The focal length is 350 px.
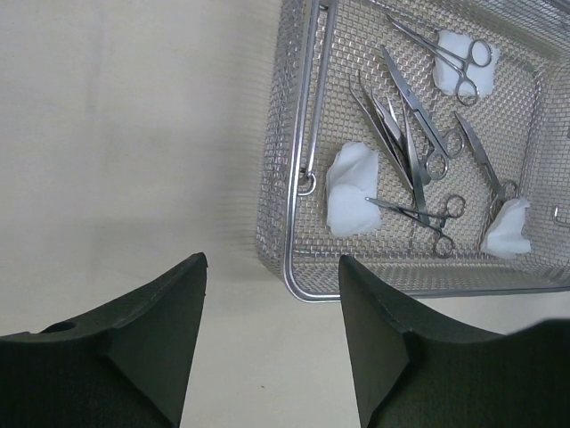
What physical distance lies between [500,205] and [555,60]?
0.178 meters

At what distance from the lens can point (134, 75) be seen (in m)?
0.221

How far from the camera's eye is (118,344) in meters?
0.072

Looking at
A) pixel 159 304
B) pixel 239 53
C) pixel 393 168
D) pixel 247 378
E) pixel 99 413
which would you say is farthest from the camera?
pixel 393 168

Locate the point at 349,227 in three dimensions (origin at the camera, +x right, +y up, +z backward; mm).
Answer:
(53, -8, -304)

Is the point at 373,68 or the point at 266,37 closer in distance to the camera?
the point at 266,37

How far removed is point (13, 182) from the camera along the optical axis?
0.666 ft

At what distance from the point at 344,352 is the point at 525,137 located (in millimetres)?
317

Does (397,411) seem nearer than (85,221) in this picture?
Yes

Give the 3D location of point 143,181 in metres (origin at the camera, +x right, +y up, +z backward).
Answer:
(-0.097, 0.025, -0.233)

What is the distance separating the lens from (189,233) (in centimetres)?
25.1

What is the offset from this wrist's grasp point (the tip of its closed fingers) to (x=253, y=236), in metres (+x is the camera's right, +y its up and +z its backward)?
(-0.020, 0.005, -0.123)

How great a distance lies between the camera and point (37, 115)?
203 mm

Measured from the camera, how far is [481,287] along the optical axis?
311mm

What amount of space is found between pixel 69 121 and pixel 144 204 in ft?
0.218

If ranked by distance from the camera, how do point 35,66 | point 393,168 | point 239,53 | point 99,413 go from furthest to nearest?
1. point 393,168
2. point 239,53
3. point 35,66
4. point 99,413

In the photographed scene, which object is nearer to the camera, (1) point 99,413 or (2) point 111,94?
(1) point 99,413

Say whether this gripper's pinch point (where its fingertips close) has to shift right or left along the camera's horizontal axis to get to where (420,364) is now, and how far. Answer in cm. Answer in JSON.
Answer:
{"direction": "right", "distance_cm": 2.9}

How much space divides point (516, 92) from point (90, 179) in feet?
1.386

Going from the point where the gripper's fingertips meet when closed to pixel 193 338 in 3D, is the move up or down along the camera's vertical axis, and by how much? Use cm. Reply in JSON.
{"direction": "down", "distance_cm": 2.5}

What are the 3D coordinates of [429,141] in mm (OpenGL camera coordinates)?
(137, 74, -335)

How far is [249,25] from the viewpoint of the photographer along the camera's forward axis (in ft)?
0.812

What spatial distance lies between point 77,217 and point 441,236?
1.059 ft

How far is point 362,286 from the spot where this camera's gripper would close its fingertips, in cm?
5.2

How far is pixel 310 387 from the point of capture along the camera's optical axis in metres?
0.318

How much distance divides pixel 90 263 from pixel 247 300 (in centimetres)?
11.6

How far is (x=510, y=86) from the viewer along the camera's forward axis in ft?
1.221
